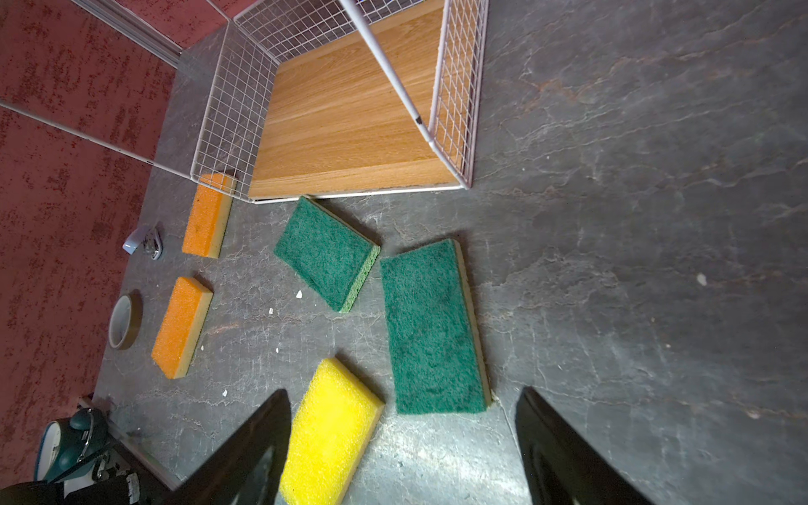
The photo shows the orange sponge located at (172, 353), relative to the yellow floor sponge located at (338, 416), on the left.
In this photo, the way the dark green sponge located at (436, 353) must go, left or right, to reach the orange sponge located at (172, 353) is left.
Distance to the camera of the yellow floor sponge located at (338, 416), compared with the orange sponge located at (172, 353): closer.
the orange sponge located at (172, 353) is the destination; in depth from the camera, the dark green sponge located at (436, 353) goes farther
